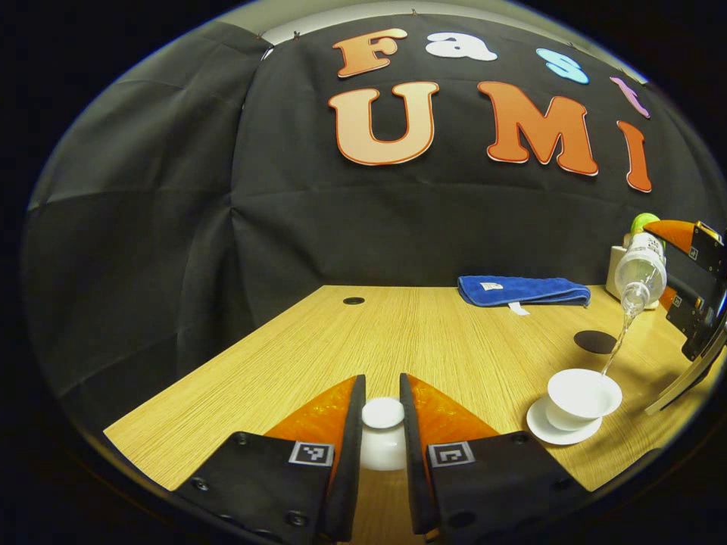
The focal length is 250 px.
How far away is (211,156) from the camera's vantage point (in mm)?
504

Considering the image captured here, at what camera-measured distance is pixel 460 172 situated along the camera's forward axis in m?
0.555

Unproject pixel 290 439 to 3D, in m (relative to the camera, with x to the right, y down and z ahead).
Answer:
(-0.032, 0.078, 0.074)

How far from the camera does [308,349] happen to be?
365 mm

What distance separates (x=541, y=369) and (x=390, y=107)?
2.515ft

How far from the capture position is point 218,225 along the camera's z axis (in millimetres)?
578

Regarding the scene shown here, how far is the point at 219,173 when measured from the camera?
550 mm

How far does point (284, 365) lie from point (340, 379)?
0.087 metres

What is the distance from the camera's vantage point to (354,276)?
0.732 metres

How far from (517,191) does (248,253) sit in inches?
31.67

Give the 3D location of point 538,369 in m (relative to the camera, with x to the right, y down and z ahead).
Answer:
(0.244, 0.156, 0.250)

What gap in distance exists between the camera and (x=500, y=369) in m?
0.276

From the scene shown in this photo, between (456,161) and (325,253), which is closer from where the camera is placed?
(456,161)

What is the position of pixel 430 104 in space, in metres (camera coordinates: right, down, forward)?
(0.174, -0.533, 0.498)

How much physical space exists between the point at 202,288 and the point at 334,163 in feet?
1.724

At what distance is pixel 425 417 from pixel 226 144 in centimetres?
80.9

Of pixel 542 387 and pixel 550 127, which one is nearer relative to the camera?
pixel 542 387

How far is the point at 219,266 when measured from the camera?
1.933 feet

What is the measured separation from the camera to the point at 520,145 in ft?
1.529

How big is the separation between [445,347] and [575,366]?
0.222 metres

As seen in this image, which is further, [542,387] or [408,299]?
[408,299]
